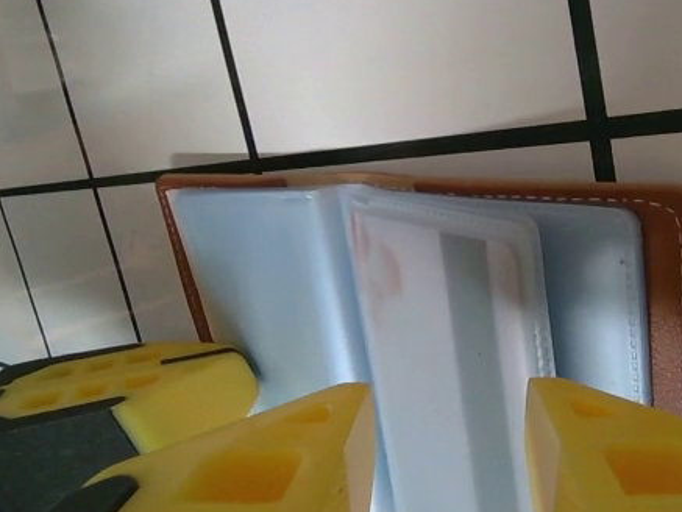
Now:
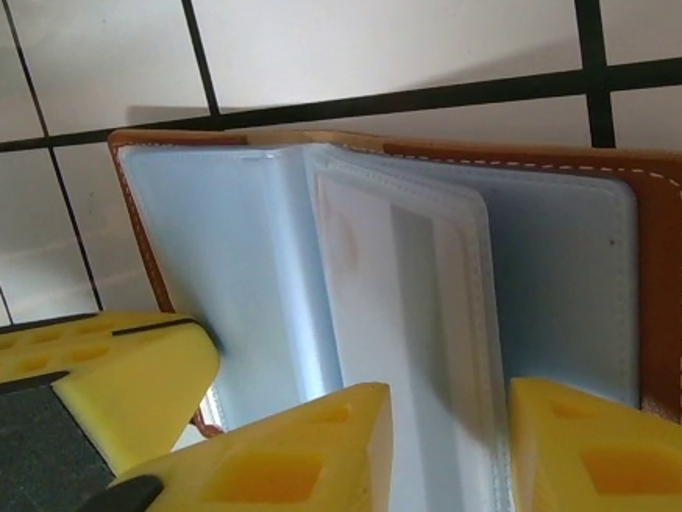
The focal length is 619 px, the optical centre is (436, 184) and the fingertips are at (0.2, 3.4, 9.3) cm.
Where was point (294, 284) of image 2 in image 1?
[330, 313]
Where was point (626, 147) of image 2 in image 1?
[629, 181]
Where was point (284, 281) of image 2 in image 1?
[322, 311]
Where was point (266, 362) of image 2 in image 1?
[302, 387]
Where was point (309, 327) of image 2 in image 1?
[345, 352]
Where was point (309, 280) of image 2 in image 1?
[345, 308]
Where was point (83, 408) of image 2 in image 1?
[138, 431]
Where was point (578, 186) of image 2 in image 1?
[590, 214]
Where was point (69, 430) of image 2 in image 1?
[126, 451]
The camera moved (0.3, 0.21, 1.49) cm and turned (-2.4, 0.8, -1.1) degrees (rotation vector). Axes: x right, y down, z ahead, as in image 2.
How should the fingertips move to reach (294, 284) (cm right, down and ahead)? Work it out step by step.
In image 1: (330, 313)
Lens distortion: small
Without the rotation = (330, 313) rotated by (2.4, -0.8, 1.1) degrees = (320, 284)
Disparity in x = 320 - 294 = 26 px
Pixels from centre = 320 - 436 = -116 px
Depth = (focal length * move right - pixels from centre * move ahead) / disparity = (619 * 0.3 - (-116) * 1.49) / 26 = (185.7 - (-172.84)) / 26 = 358.54 / 26 = 13.8 cm
Right of the camera = (x - centre x) * depth / focal length = (294 - 436) * 13.8 / 619 = -3.2 cm
Down from the camera = (y - centre y) * depth / focal length = (284 - 184) * 13.8 / 619 = 2.2 cm
From the fingertips = (right, down, depth) - fingertips = (-3.2, 2.2, 13.8) - (0.2, 3.4, 9.3) = (-3.4, -1.2, 4.5) cm
Would closing now pinch that exact spot? no
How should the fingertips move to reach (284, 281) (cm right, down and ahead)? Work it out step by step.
In image 1: (322, 311)
Lens distortion: small
Without the rotation = (322, 311) rotated by (2.4, -0.8, 1.1) degrees = (312, 282)
Disparity in x = 312 - 284 = 28 px
Pixels from centre = 312 - 436 = -124 px
Depth = (focal length * move right - pixels from centre * move ahead) / disparity = (619 * 0.3 - (-124) * 1.49) / 28 = (185.7 - (-184.76)) / 28 = 370.46 / 28 = 13.2 cm
Right of the camera = (x - centre x) * depth / focal length = (284 - 436) * 13.2 / 619 = -3.2 cm
Down from the camera = (y - centre y) * depth / focal length = (281 - 184) * 13.2 / 619 = 2.1 cm
From the fingertips = (right, down, depth) - fingertips = (-3.2, 2.1, 13.2) - (0.2, 3.4, 9.3) = (-3.4, -1.3, 3.9) cm
Would closing now pinch that exact spot? no
